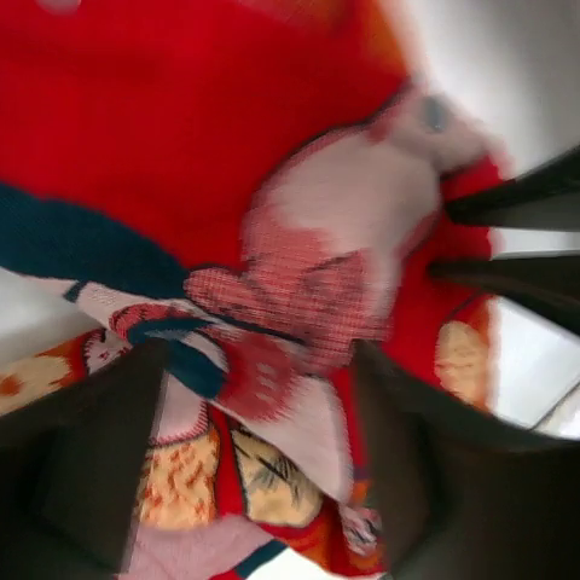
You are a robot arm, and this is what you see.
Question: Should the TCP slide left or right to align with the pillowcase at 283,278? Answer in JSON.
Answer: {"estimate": "right"}

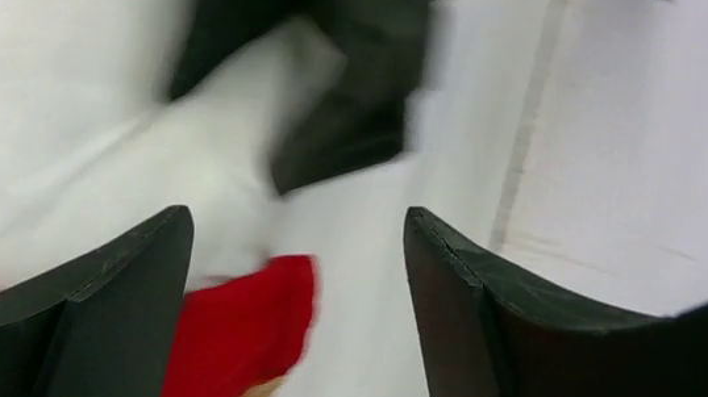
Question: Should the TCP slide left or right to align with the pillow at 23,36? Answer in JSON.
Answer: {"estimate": "left"}

